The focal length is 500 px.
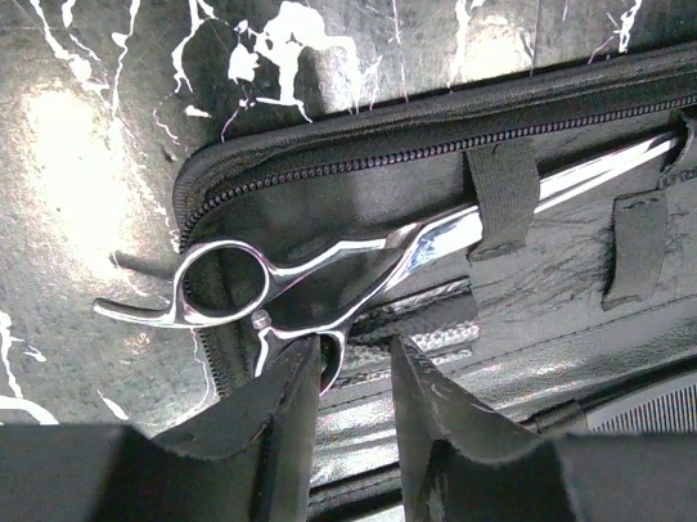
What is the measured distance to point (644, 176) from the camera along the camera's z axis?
0.495 feet

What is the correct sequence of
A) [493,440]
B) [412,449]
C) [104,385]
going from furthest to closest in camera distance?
[104,385]
[412,449]
[493,440]

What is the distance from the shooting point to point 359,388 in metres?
0.162

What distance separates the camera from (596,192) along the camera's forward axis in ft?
0.493

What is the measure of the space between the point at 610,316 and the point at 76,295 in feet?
0.559

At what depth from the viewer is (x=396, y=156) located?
0.123m

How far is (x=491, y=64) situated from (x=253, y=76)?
61 mm

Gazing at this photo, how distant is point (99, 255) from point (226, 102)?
0.168 ft

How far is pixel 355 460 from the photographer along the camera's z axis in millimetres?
176

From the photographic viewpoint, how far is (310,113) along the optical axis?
126mm

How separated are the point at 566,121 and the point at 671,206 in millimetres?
63

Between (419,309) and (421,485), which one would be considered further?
(419,309)

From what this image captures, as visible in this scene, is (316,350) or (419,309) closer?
(316,350)

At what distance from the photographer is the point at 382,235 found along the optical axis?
13.6cm

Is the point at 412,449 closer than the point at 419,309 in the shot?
Yes

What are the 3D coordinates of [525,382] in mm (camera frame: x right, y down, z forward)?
(65, 44, 180)

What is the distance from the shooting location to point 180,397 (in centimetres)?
15.7

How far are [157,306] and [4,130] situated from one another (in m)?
0.055

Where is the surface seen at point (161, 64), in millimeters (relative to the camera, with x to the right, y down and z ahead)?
(-42, -44, 113)

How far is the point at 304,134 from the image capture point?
4.84 inches

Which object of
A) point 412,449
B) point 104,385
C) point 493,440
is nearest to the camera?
point 493,440

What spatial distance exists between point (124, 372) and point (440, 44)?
12.6 cm

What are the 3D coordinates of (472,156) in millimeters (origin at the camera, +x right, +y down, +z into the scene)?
(32, -27, 131)
